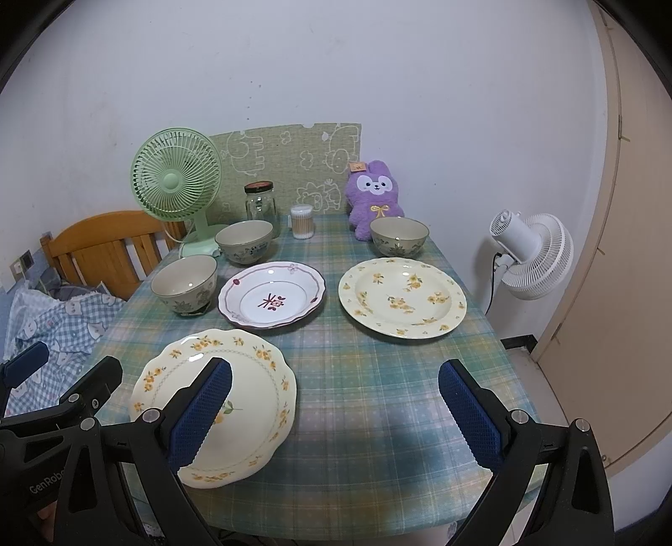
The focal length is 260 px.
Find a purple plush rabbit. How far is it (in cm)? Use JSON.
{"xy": [373, 198], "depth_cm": 59.1}
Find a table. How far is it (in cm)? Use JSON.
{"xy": [357, 378], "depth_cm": 30.8}
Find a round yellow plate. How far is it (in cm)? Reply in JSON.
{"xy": [402, 296], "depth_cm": 43.1}
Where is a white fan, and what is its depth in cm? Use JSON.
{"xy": [531, 256], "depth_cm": 58.6}
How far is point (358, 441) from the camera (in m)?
0.24
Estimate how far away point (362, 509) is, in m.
0.18
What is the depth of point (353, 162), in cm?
62.9
